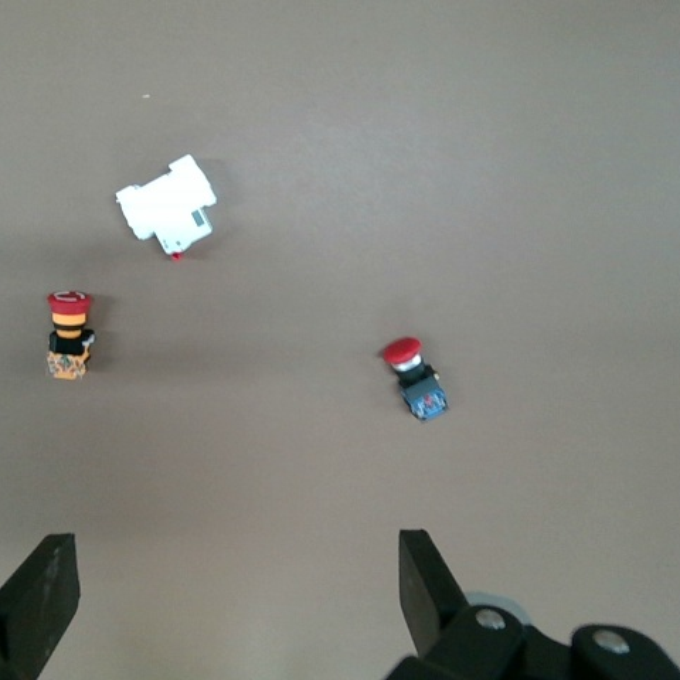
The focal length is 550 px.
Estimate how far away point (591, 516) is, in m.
0.61
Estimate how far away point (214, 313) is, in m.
0.53
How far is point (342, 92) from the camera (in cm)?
48.9
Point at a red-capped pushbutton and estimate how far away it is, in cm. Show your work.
Pixel: (67, 301)
Opposite edges: (48, 302), (91, 302)
Size in the image = 91 - 48 = 43 px
True size ≈ 3.7 cm
Depth = focal length * true size / size in the image = 550 * 3.7 / 43 = 47.3 cm
